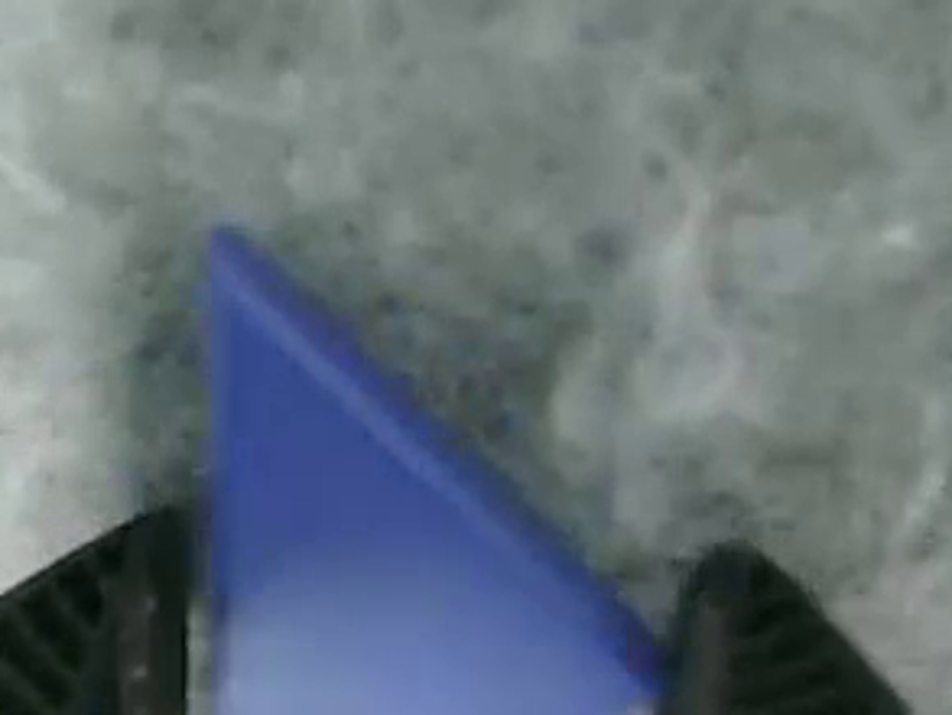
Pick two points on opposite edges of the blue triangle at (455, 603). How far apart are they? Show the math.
Real size ≈ 3.3 cm
Opposite edges: (212, 606), (625, 601)
Size in pixels = √((625 − 212)² + (606 − 601)²) = 413 px
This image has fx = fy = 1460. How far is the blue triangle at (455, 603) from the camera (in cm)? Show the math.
Distance from the camera = focal length × real size / size in pixels = 1460 × 3.3 / 413 = 11.7 cm
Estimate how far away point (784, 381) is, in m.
0.113
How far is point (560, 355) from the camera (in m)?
0.112
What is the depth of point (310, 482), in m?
0.109
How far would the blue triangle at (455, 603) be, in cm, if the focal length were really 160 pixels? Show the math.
Distance from the camera = focal length × real size / size in pixels = 160 × 3.3 / 413 = 1.3 cm
